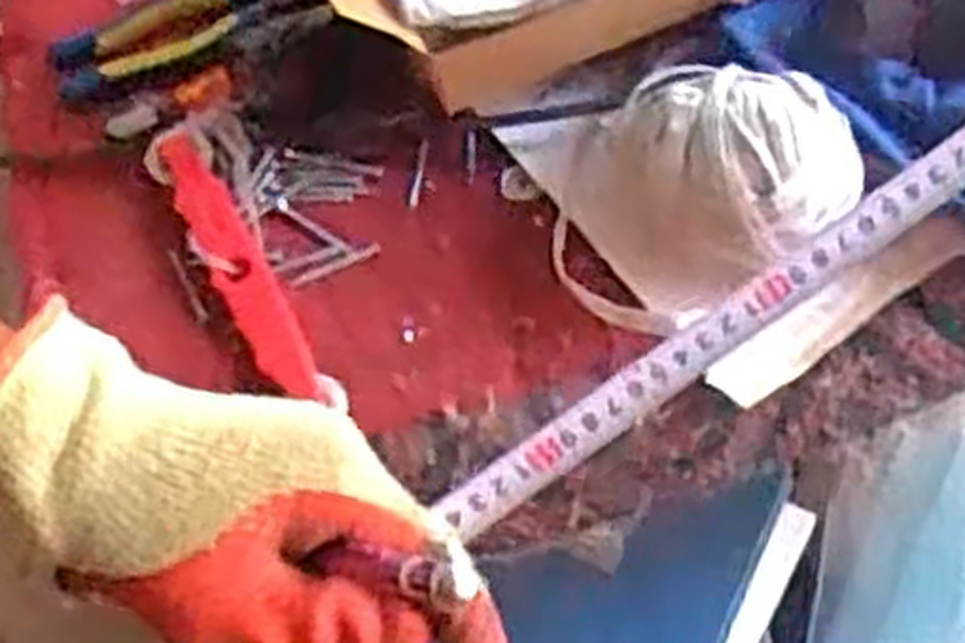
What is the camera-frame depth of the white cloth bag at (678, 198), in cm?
65.1
